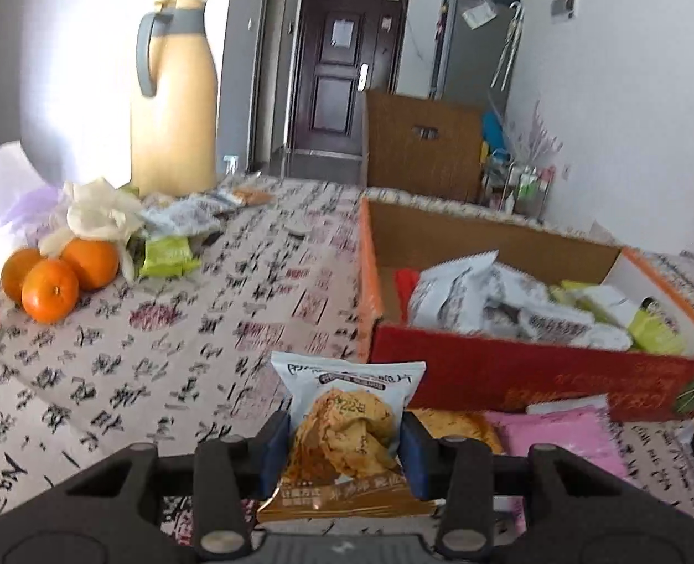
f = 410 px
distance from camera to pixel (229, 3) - 2181 millimetres
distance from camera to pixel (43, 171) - 2674 millimetres
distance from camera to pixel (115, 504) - 61 millimetres
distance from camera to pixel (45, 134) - 2527 millimetres
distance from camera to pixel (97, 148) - 2592 millimetres
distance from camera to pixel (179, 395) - 240 millimetres
